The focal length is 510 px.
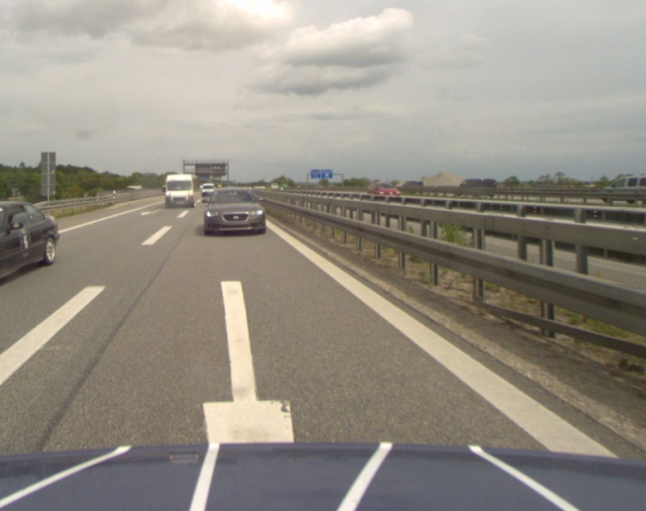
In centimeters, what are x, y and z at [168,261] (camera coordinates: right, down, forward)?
(-340, 18, 1065)

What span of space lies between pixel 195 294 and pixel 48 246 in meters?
3.87

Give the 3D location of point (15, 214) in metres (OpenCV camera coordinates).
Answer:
(-5.49, -0.65, 8.09)

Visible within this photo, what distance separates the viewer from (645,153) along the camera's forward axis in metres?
54.3

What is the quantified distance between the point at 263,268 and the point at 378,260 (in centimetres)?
243

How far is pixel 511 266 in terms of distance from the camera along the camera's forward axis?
37.5 feet

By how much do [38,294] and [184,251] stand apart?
5.02 meters

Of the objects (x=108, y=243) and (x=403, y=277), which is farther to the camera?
(x=108, y=243)

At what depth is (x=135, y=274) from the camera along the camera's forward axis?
30.4 ft

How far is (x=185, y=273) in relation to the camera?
9.39 meters

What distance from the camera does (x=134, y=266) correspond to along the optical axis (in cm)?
1006

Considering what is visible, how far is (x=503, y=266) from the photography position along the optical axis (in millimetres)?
11410

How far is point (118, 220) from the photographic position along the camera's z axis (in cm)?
2312

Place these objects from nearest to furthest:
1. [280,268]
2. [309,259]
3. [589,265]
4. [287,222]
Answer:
1. [589,265]
2. [280,268]
3. [309,259]
4. [287,222]

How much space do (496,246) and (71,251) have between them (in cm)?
1039

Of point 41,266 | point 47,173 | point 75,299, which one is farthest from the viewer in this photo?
point 47,173

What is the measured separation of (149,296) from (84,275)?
2.46m

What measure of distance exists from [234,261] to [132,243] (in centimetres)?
495

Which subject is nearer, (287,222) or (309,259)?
(309,259)

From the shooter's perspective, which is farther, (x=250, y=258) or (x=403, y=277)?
(x=250, y=258)

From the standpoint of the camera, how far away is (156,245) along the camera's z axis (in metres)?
13.5

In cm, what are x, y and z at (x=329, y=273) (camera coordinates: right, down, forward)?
(-1, 31, 970)

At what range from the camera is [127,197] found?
148 feet
